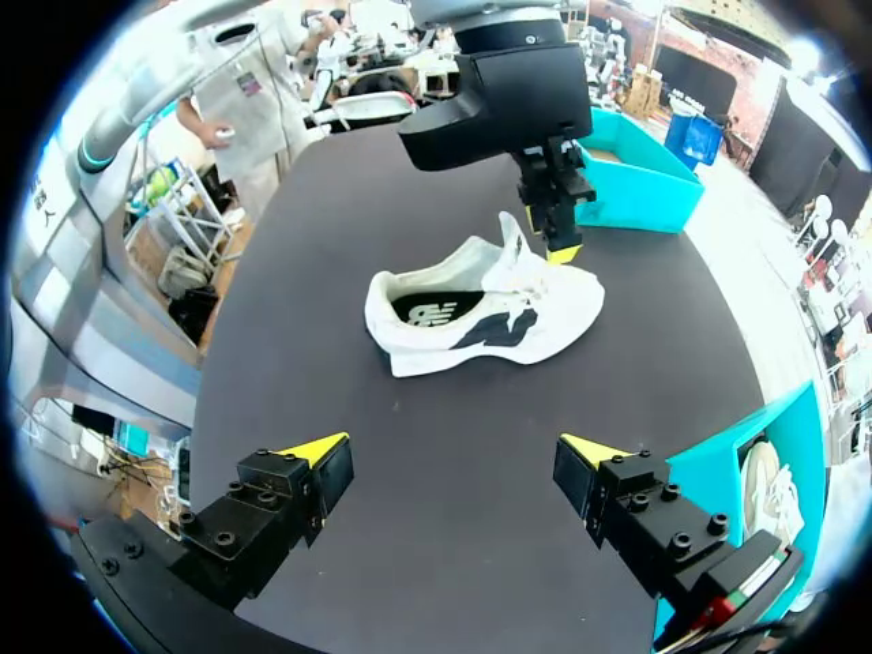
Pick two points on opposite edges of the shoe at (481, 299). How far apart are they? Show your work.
Actual span ≈ 14.2 cm
Opposite edges: (456, 249), (512, 361)
Span in the image = sqrt((512 - 456)^2 + (361 - 249)^2) = 125 px
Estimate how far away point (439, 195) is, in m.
0.502
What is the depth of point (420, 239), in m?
0.444
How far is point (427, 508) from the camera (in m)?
0.262
